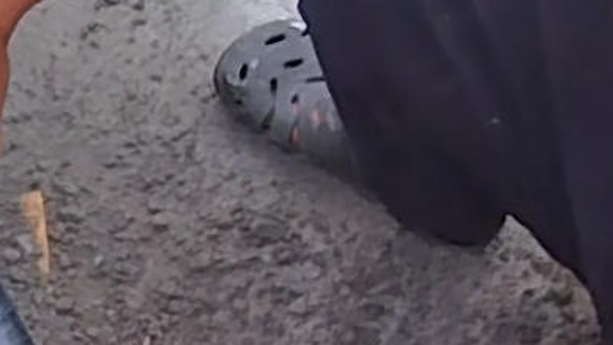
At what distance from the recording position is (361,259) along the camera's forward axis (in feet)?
2.78

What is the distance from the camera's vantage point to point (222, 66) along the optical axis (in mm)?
801

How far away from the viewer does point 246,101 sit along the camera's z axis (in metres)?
0.81

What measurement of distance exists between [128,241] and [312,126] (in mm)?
193

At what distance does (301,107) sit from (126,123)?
0.17m

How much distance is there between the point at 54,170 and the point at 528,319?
444 mm

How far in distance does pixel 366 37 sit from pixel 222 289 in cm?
42.9

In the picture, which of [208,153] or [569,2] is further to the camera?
[208,153]

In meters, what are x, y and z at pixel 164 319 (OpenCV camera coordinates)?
(-0.125, 0.129, 0.810)

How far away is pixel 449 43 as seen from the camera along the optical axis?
415 mm

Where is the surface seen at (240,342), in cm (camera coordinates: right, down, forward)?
(-5.9, 14.9, 81.7)

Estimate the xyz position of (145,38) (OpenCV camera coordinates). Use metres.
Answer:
(-0.152, -0.127, 0.859)

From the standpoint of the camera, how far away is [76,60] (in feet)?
2.78

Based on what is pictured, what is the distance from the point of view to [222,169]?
0.84 meters

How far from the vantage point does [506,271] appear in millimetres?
861

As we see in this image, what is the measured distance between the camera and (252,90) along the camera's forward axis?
0.81 meters

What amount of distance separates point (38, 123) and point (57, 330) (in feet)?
0.61

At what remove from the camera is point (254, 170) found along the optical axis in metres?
0.85

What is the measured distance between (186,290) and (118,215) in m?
0.09
